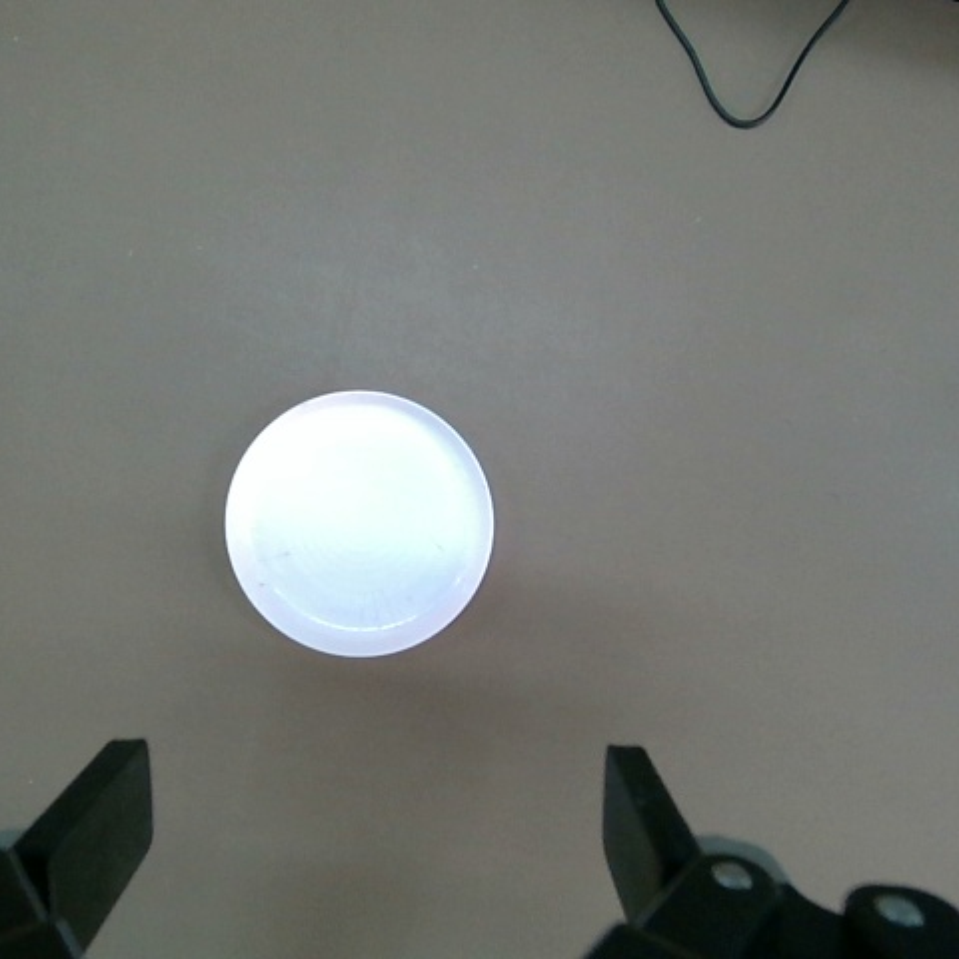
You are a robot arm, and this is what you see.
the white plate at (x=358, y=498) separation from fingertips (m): 0.39
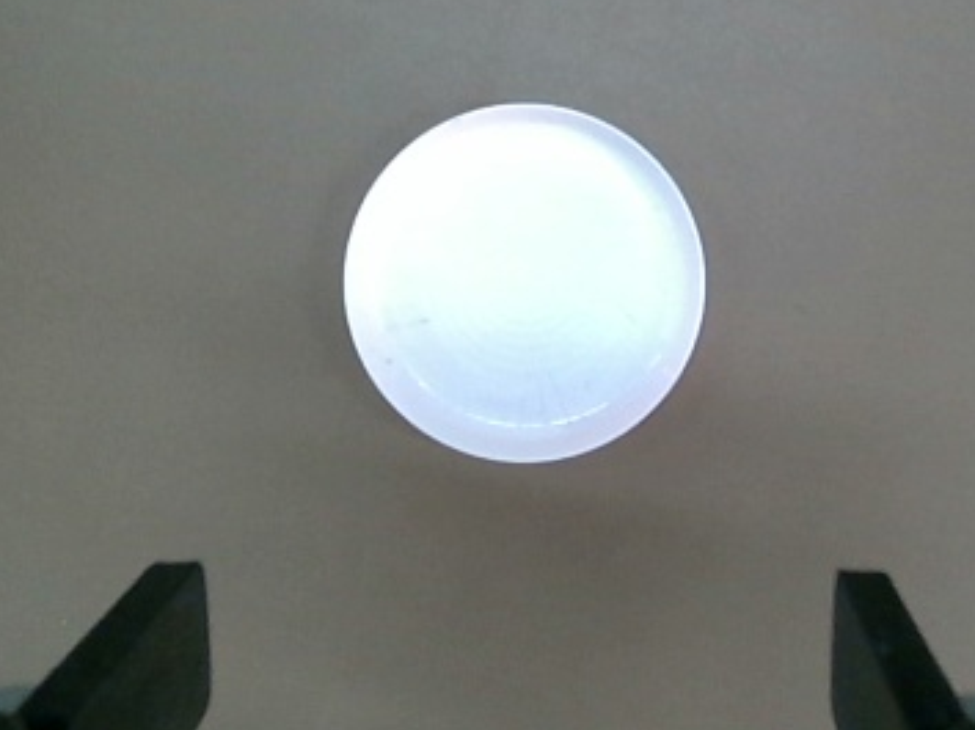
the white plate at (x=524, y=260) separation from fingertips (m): 0.40
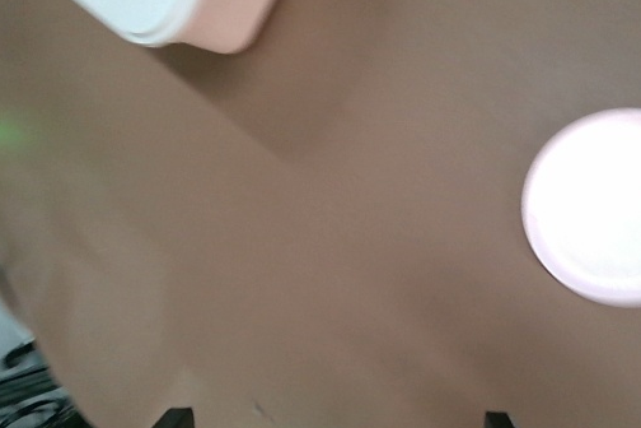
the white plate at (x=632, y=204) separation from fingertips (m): 0.42
